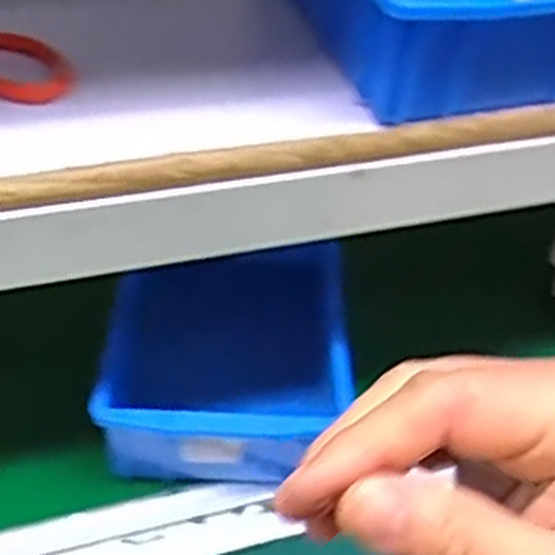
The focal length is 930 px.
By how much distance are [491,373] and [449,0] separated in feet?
0.557

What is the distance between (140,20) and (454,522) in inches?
15.32

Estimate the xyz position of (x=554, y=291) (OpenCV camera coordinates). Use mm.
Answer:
(191, 9, 636)

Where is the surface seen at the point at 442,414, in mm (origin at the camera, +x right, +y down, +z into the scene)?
(41, 33, 230)

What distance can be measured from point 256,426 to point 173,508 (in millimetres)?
80

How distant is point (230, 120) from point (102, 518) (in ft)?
0.737

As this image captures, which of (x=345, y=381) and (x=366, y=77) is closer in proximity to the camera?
(x=366, y=77)

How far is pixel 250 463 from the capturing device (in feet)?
1.695

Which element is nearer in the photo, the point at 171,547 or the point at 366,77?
the point at 366,77

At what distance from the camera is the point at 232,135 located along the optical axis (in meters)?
0.466

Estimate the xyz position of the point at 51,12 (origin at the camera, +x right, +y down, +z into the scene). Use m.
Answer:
(-0.134, -0.157, 0.540)

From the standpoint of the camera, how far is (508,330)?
678 millimetres

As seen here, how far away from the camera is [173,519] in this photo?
513mm

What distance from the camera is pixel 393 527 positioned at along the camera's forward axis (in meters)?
0.227

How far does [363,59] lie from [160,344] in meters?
0.225

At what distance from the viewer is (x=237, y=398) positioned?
568 mm

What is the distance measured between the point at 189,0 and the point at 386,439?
354mm

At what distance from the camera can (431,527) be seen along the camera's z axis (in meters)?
0.226

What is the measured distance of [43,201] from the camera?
366mm

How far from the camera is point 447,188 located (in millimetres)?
446
